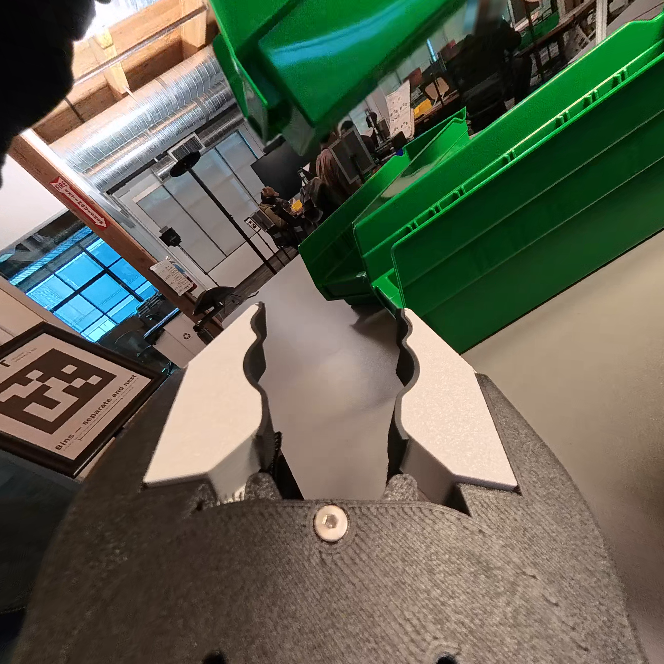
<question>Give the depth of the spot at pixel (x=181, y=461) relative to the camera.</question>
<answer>~6.4 cm</answer>
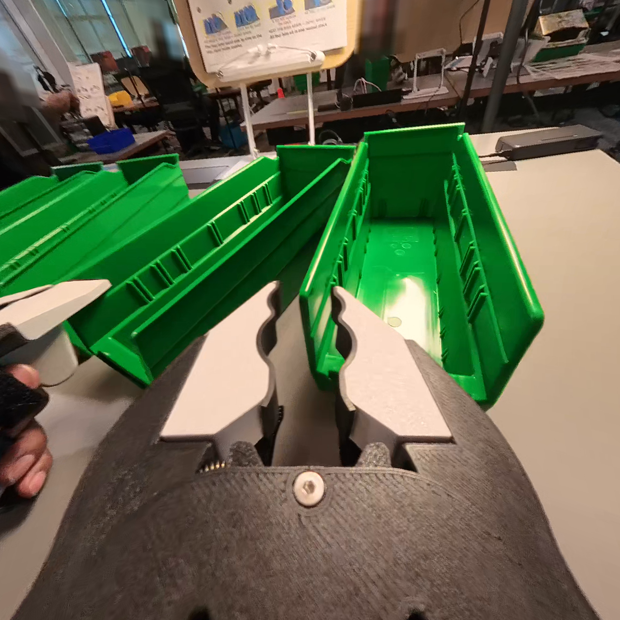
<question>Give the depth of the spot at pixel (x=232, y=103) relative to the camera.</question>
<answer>~416.7 cm</answer>
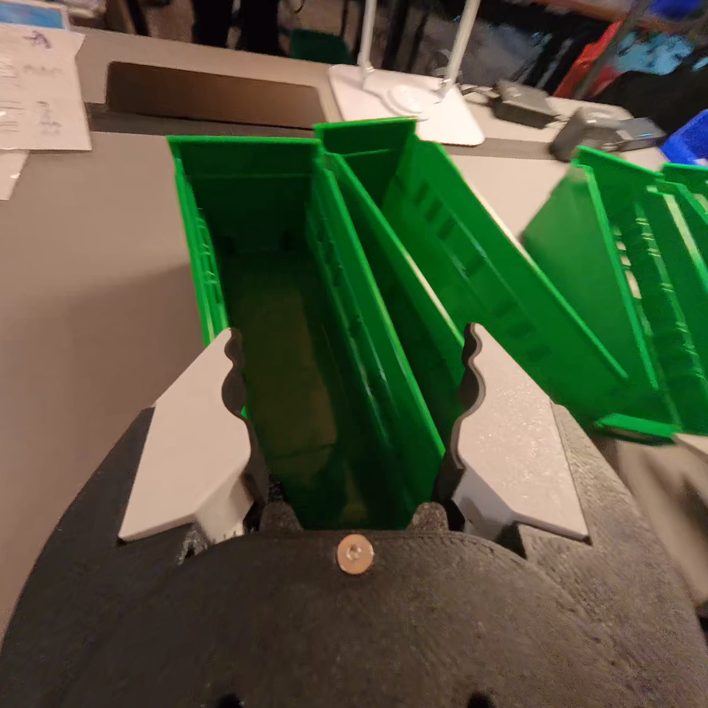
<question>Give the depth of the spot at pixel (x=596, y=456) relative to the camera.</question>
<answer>~7.1 cm</answer>
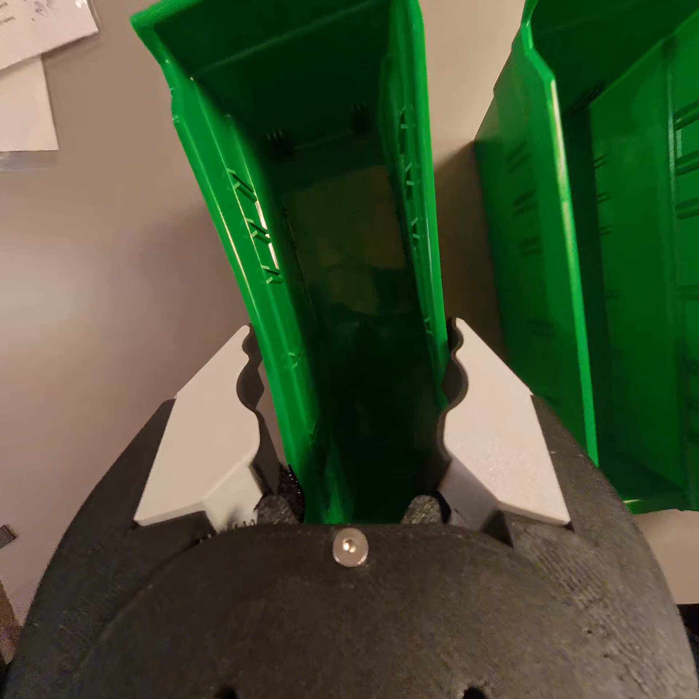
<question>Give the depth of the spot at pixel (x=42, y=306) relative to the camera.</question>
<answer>~25.6 cm</answer>
